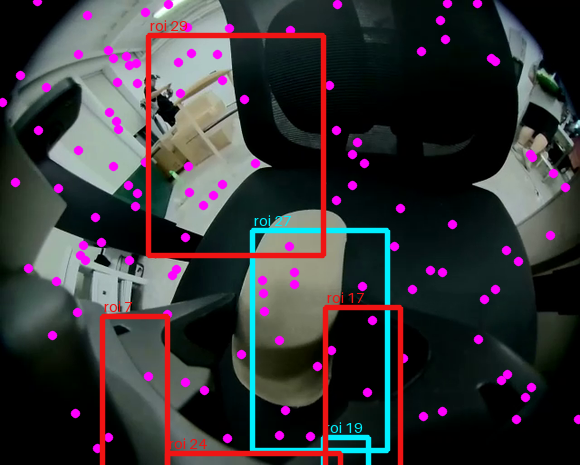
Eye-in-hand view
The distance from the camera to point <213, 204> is 1006 millimetres.
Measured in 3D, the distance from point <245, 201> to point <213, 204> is 995 millimetres.
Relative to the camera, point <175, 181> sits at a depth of 1545 millimetres.
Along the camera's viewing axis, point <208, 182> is 1184 millimetres out.
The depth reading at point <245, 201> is 201 millimetres.
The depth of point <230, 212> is 194 millimetres.
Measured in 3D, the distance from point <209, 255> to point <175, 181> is 2215 millimetres.
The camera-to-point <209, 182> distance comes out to 1178 millimetres.
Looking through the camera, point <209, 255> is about 157 millimetres away.
